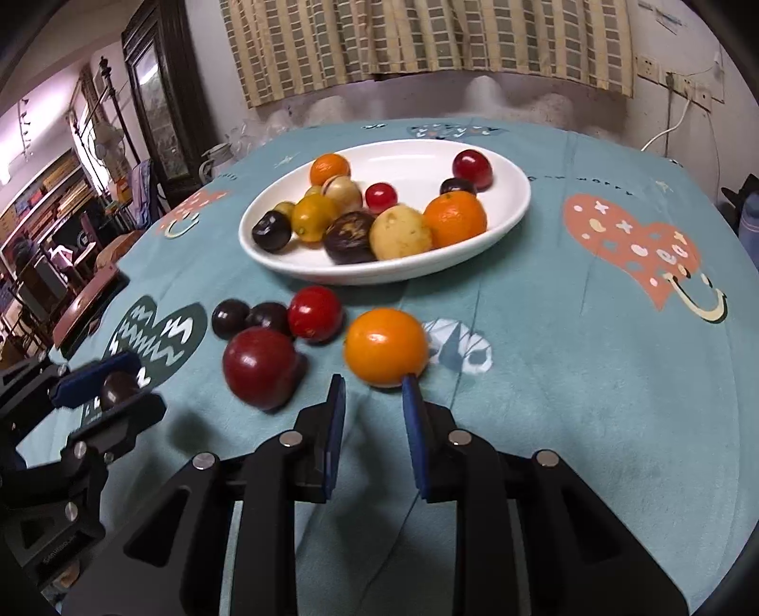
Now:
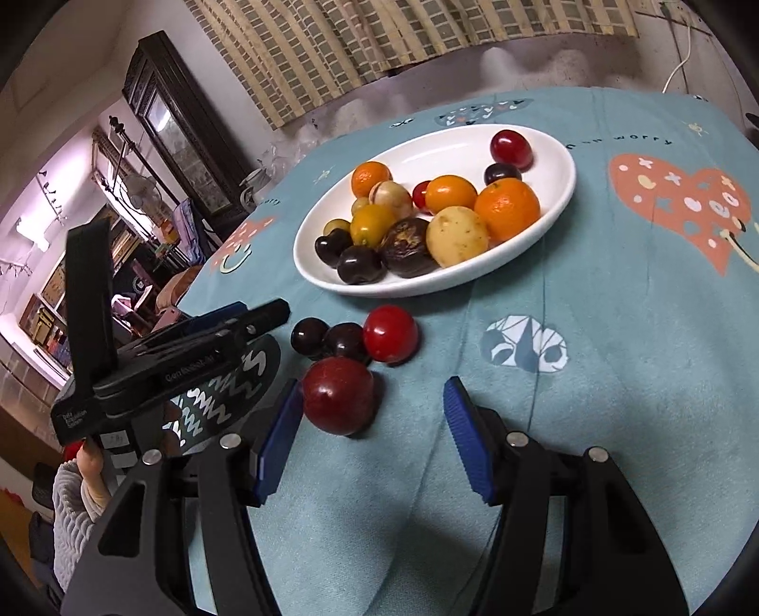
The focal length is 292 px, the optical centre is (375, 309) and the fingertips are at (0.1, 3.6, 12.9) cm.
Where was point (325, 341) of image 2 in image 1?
[251, 318]
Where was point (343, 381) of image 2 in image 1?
[266, 354]
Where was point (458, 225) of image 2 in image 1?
[404, 224]
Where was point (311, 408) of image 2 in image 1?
[232, 378]
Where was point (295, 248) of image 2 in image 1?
[242, 223]
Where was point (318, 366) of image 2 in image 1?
[243, 336]
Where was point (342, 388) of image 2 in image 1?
[265, 361]
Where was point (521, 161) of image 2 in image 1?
[479, 181]
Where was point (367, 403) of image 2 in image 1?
[287, 380]
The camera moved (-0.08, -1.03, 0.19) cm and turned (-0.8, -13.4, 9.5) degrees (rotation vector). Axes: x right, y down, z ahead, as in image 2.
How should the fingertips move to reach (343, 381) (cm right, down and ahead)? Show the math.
Match in image 1: (266, 354)
Lens distortion: small
Without the rotation = (266, 354) rotated by (0.8, 13.4, -9.5) degrees = (347, 358)
Disparity in y = 358 - 381 = -23 px
Pixels from centre = 358 - 309 = 49 px
Depth = (focal length * move down - pixels from centre * move ahead) / disparity = (292 * (-1.03) - 49 * 0.19) / (-23) = (-300.76 - 9.31) / (-23) = -310.07 / (-23) = 13.5 cm
Right of the camera = (x - centre x) * depth / focal length = (343 - 375) * 13.5 / 292 = -1.5 cm
Down from the camera = (y - centre y) * depth / focal length = (381 - 309) * 13.5 / 292 = 3.3 cm
From the fingertips = (right, down, depth) - fingertips = (-1.5, 3.3, 13.5) - (0.1, 3.6, 12.9) = (-1.6, -0.3, 0.6) cm
If I closed now, would that point be between the fingertips? maybe
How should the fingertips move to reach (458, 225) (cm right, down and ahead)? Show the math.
Match in image 1: (404, 224)
Lens distortion: small
Without the rotation = (404, 224) rotated by (0.8, 13.4, -9.5) degrees = (460, 206)
Disparity in y = 206 - 225 = -19 px
Pixels from centre = 206 - 309 = -103 px
Depth = (focal length * move down - pixels from centre * move ahead) / disparity = (292 * (-1.03) - (-103) * 0.19) / (-19) = (-300.76 - (-19.57)) / (-19) = -281.19 / (-19) = 14.8 cm
Right of the camera ≈ 4.5 cm
Down from the camera ≈ -4.5 cm
From the fingertips = (right, down, depth) - fingertips = (4.5, -4.5, 14.8) - (0.1, 3.6, 12.9) = (4.4, -8.1, 1.9) cm
If I closed now, would that point be between the fingertips? no
